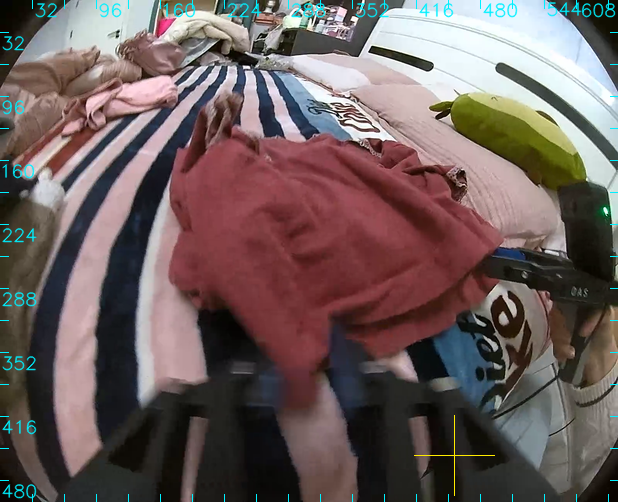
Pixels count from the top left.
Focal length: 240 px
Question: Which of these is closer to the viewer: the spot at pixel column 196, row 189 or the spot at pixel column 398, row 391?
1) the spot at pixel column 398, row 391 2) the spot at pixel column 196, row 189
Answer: 1)

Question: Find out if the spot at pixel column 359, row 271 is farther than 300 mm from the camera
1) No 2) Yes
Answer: 1)

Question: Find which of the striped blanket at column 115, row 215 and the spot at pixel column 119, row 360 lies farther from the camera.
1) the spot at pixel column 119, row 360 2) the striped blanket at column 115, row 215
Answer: 2)

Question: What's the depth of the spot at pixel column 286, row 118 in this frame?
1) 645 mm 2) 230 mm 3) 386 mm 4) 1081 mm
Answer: 3)

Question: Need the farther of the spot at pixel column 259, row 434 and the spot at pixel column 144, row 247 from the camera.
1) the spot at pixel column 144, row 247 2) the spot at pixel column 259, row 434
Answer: 1)

